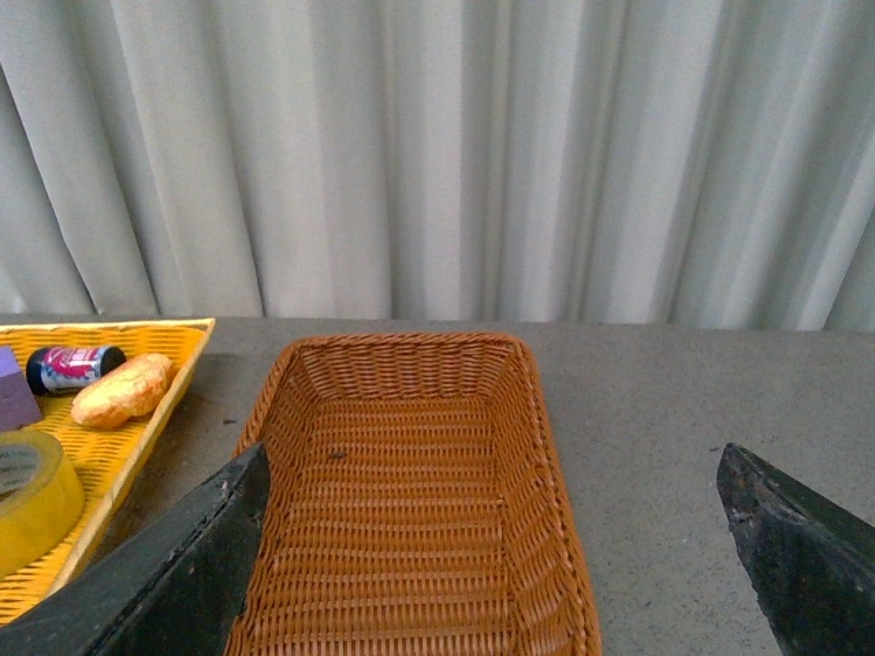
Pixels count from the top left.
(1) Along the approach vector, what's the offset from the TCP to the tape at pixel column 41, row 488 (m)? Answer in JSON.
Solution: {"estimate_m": 0.205}
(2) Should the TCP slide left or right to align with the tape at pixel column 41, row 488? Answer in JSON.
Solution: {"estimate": "left"}
